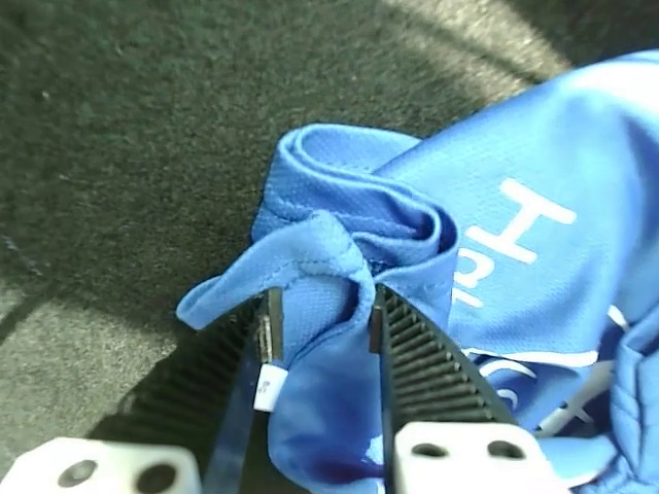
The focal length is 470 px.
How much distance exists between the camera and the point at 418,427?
82 mm

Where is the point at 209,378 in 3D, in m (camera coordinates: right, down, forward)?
(-0.023, 0.029, 0.098)

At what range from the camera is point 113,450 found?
7.4cm

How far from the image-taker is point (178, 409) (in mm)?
90

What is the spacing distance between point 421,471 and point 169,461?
0.039 metres

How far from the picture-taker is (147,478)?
7.1 cm

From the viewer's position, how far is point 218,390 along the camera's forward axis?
0.095m

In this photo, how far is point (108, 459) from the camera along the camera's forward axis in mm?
73

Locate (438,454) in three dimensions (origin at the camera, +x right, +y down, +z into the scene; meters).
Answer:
(0.020, 0.036, 0.079)

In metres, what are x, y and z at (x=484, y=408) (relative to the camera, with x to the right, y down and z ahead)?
(0.031, 0.031, 0.088)

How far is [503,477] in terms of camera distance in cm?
7.2

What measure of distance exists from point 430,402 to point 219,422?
0.040 meters

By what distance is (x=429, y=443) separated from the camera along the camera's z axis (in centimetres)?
7.8

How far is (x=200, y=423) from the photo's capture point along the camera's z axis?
0.284ft
